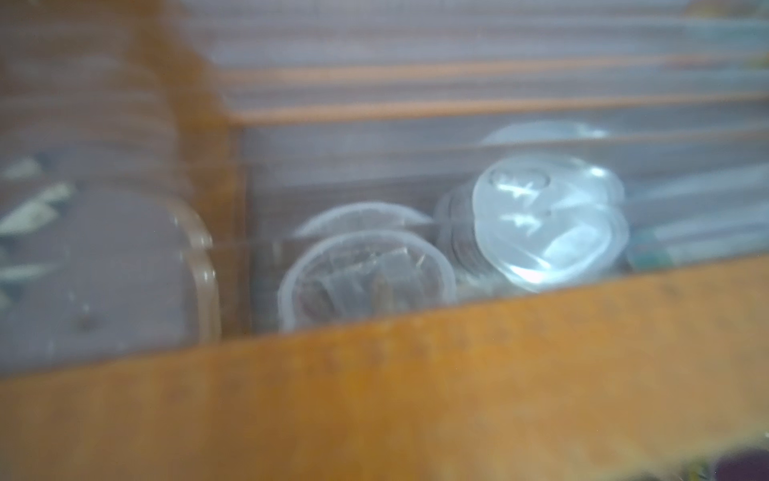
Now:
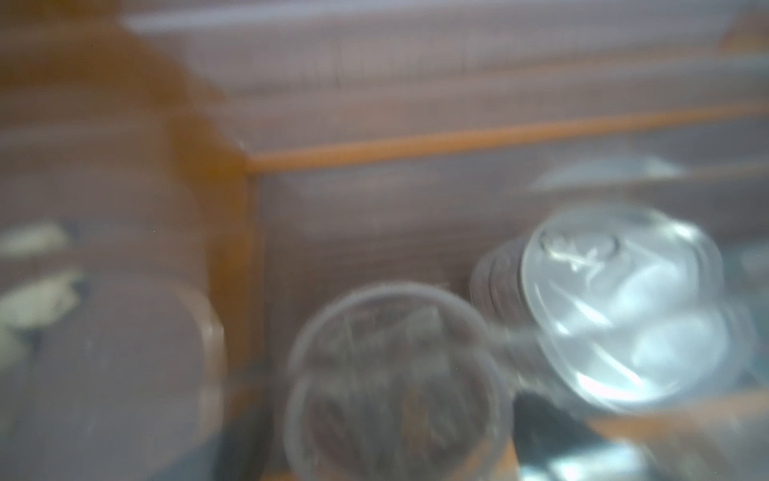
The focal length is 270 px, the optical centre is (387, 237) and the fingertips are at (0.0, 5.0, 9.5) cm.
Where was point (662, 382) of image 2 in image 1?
[563, 267]
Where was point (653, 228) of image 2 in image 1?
[577, 170]
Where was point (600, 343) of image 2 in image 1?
[523, 244]
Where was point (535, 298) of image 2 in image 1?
[481, 214]
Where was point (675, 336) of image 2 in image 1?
[577, 239]
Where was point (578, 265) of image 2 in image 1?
[518, 194]
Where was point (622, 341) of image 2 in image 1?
[538, 242]
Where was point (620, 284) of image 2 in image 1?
[547, 206]
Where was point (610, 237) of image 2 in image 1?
[543, 176]
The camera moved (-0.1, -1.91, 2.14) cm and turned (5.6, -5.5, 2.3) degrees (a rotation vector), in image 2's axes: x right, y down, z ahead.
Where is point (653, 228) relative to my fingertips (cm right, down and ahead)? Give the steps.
Match in image 1: (577, 170)
Lens distortion: small
With the camera's turn undone = (577, 170) rotated by (-5.6, 5.5, -2.3) degrees = (611, 185)
Parallax in y = 185 - 228 = -43 px
Pixels from centre = 185 - 237 = -52 px
Depth = (focal length · move down - pixels from centre · move ahead) / parallax = (270 · (-1.91) - (-52) · 2.14) / (-43) = (-515.7 - (-111.28)) / (-43) = -404.42 / (-43) = 9.4 cm
Right of the camera = (x - centre x) · depth / focal length = (653 - 387) · 9.4 / 270 = 9.3 cm
Down from the camera = (y - centre y) · depth / focal length = (228 - 237) · 9.4 / 270 = -0.3 cm
Offset = (right, down, depth) - fingertips = (9.3, -0.3, 9.4) - (0.0, 5.0, 9.5) = (9.3, -5.3, -0.1) cm
Between the fingers? no
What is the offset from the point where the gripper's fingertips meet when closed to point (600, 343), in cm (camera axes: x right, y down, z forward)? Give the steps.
Match in image 1: (523, 244)
Lens distortion: small, but non-square pixels can throw off triangulation
Depth ≈ 9.2 cm
Right of the camera ≈ 7.3 cm
Down from the camera ≈ 3.4 cm
Offset = (right, down, depth) - fingertips = (7.3, 3.4, 9.2) - (0.0, 5.0, 9.5) = (7.3, -1.6, -0.3) cm
Between the fingers? no
